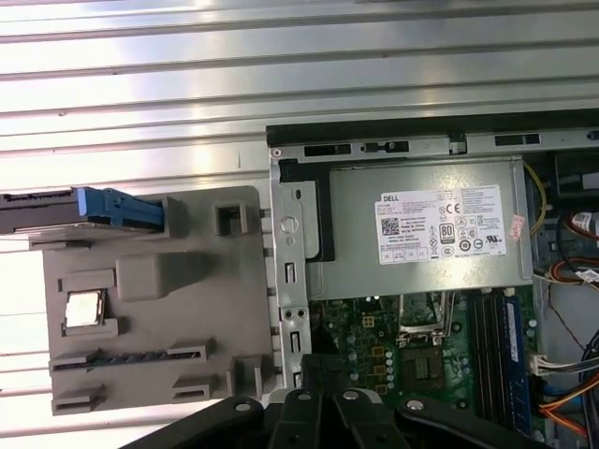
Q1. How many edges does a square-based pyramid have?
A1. Eight edges

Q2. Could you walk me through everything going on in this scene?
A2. An open Dell desktop computer lies on a ridged metallic surface, with its power supply, green circuit board, memory slots and some coloured wires exposed. To its left is a grey tray with shaped holders carrying a few parts, including a drive in a blue bracket and a small square processor-like chip. Dark gripper parts reach in from the bottom edge.

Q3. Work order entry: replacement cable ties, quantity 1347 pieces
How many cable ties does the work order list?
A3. The work order lists 1347 pieces.

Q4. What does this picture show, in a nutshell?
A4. It shows an opened desktop computer next to a grey parts tray on a ridged metal surface, seen from above a gripper.

Q5. Looking at this photo, what's the depth of the spot at pixel x=581, y=250, in mm? Number only.
A5. 343

Q6. How far off is the disk at x=84, y=207 from whoever took this picture, in mm? Number only.
A6. 209

